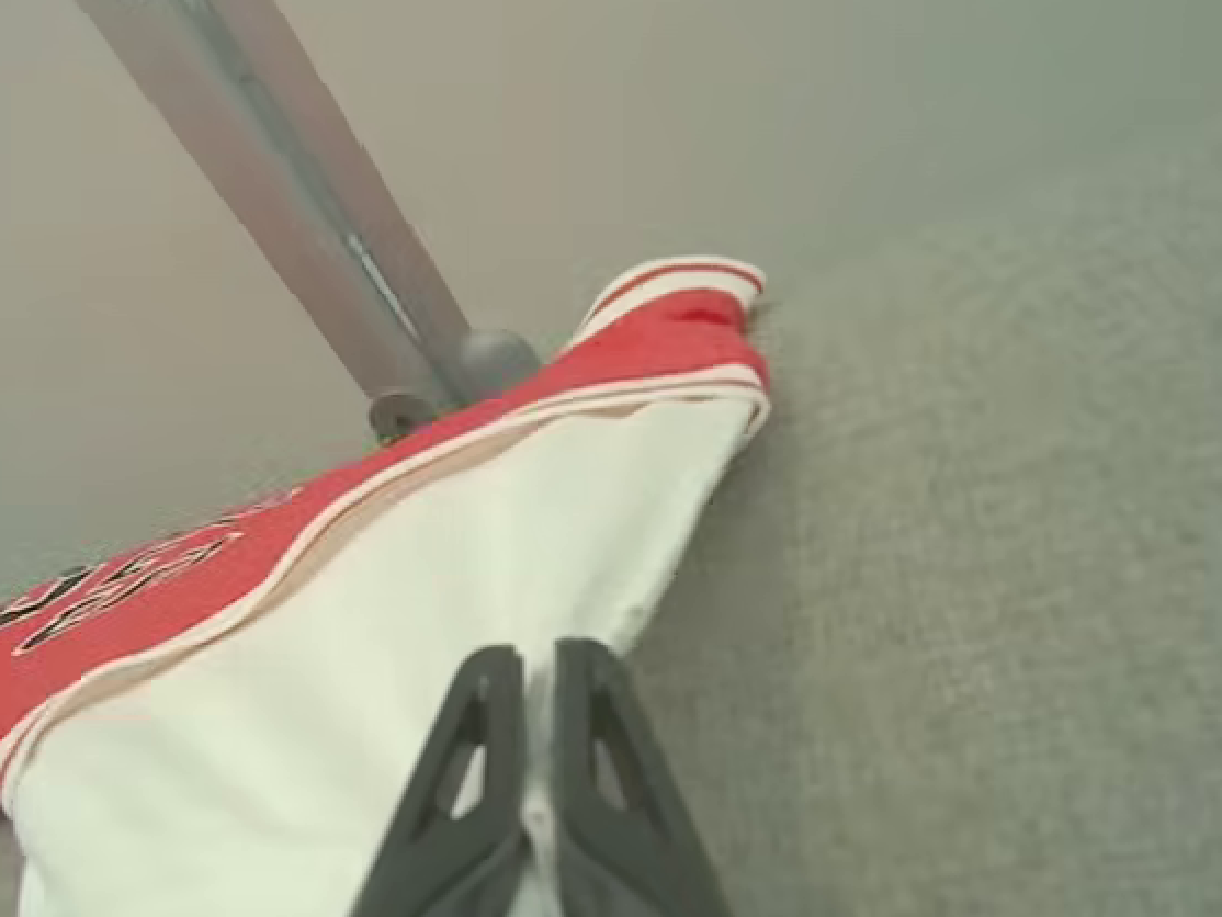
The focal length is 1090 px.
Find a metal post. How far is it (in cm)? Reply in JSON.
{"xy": [240, 88], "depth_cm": 47.8}
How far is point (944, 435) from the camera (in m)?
0.176
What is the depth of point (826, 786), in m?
0.139
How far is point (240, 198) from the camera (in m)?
0.508
